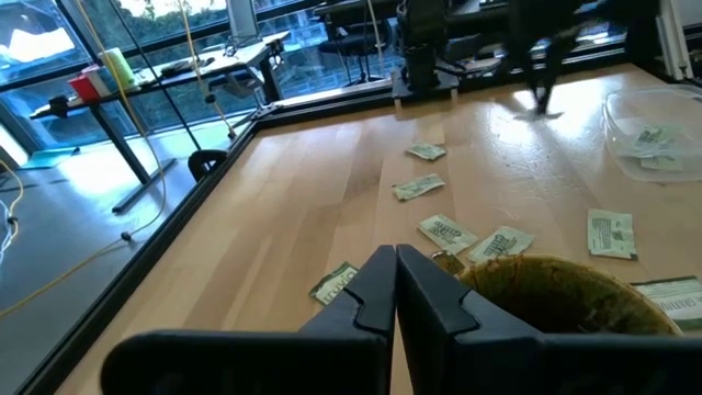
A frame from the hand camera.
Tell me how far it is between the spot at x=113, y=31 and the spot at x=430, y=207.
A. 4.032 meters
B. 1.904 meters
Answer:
A. 4.032 meters
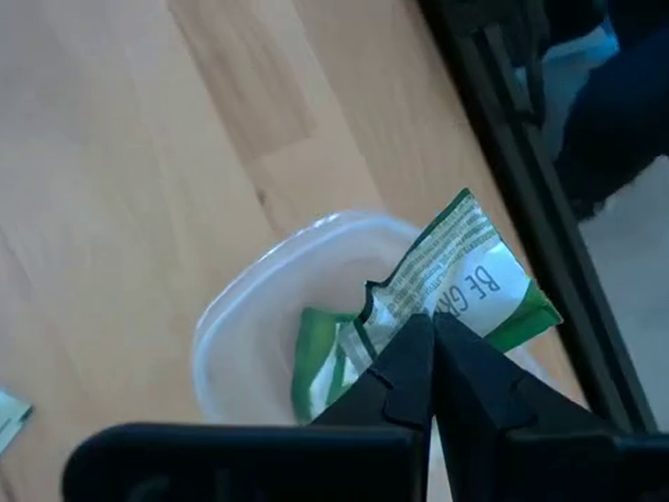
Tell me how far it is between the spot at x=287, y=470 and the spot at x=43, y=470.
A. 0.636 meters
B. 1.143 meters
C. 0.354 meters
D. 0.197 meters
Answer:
D. 0.197 meters
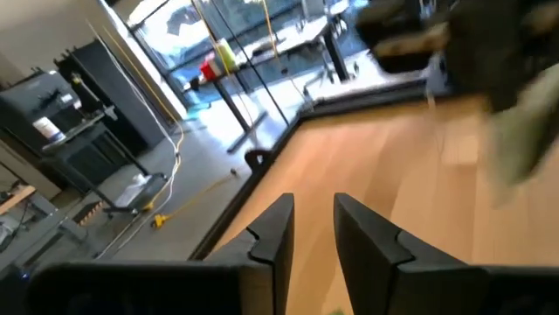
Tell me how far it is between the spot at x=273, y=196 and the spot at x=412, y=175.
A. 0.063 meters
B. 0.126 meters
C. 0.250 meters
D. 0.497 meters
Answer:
C. 0.250 meters
